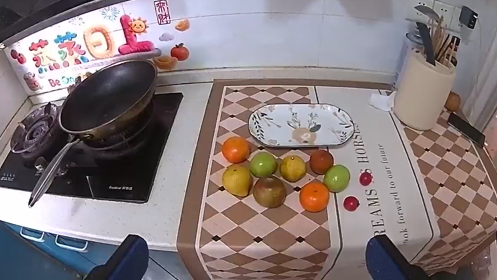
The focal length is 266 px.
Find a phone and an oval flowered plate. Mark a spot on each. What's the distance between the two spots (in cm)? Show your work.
Phone: at (466, 126), depth ≈ 66.8 cm
Oval flowered plate: at (300, 125), depth ≈ 68.6 cm
Difference in the image plane ≈ 57.4 cm
Depth difference = 68.6 - 66.8 = 1.8 cm
Straight-line distance = √(difference in the image plane² + depth difference²) = √(57.4² + 1.8²) = 57.4 cm
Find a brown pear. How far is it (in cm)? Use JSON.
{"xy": [269, 190], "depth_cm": 51.4}
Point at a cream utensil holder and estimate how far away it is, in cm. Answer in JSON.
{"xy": [423, 89], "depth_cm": 58.4}
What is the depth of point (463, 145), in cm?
63.0
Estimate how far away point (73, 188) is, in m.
0.58
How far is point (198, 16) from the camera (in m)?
0.68
